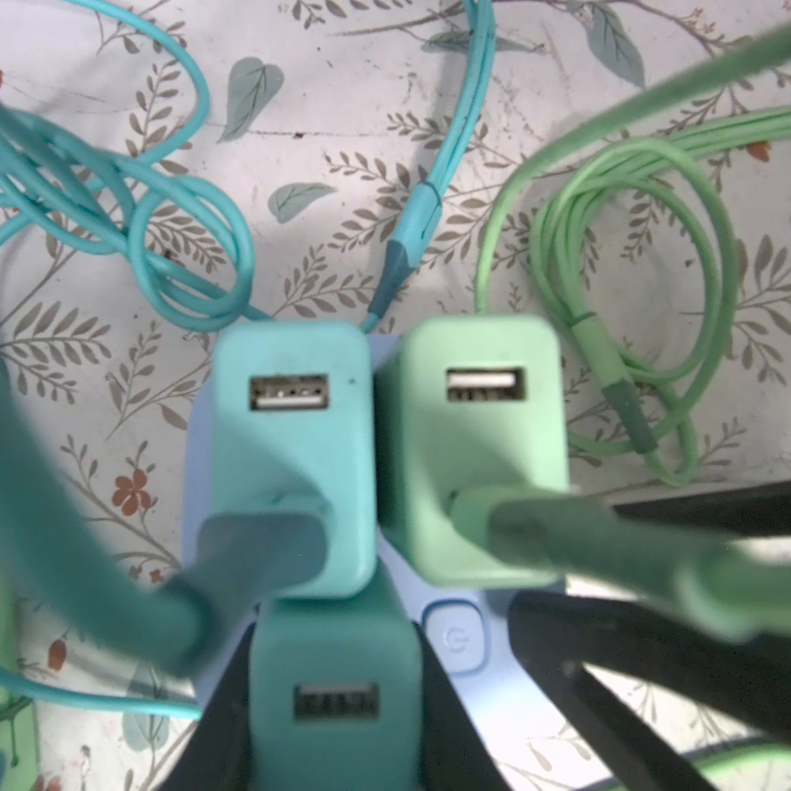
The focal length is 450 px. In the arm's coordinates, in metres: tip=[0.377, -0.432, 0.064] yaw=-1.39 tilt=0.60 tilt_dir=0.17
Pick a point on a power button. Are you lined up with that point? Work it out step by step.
Power button: at (451, 619)
Spot straight below the gripper: (327, 651)
Offset right in the picture: about 0.029 m
Offset up in the picture: about 0.003 m
Picture right, in the arm's axes = (cos(yaw), sin(yaw)) = (cos(-1.39), sin(-1.39)) = (0.180, -0.984)
Picture up, in the arm's axes = (-sin(yaw), cos(yaw)) = (0.984, 0.180)
Move = offset right * picture right + offset up * picture up = 0.029 * (0.180, -0.984) + 0.003 * (0.984, 0.180) = (0.008, -0.028) m
Goal = tip + move = (0.377, -0.432) + (0.008, -0.028) = (0.385, -0.460) m
Length of the move = sqrt(0.008^2 + (-0.028)^2) = 0.029 m
Lined up (within 0.02 m)? 0.029 >= 0.02, so no
